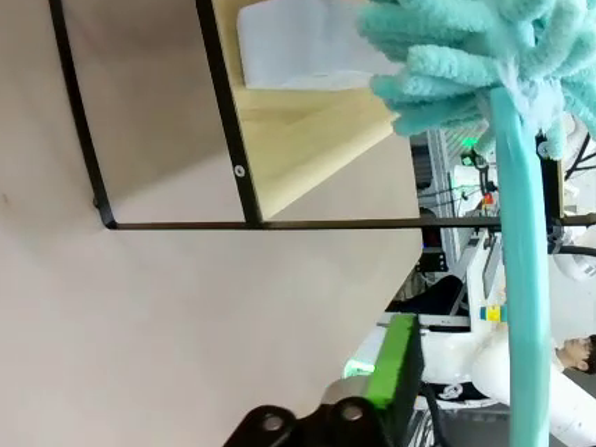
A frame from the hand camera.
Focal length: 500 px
Operator: Camera distance of the spot at pixel (75, 300) (mm)?
Robot: Looks like 394 mm.
Operator: What's the camera's distance to the spot at pixel (11, 200) (mm)?
Robot: That's 340 mm.
Operator: the depth at the spot at pixel (279, 279) (mm)?
Robot: Its depth is about 781 mm.
Operator: Distance of the spot at pixel (202, 374) from the lens (mm)?
Robot: About 563 mm.
Operator: How far into the scene is the spot at pixel (59, 6), counting from the camera (mm)?
Robot: The spot at pixel (59, 6) sits about 379 mm away.
Operator: What is the depth value of the spot at pixel (46, 425) (mm)?
Robot: Roughly 344 mm from the viewpoint.
Operator: From the spot at pixel (279, 279), how far is the spot at pixel (202, 374) (mm)?
Robot: I'd say 250 mm.
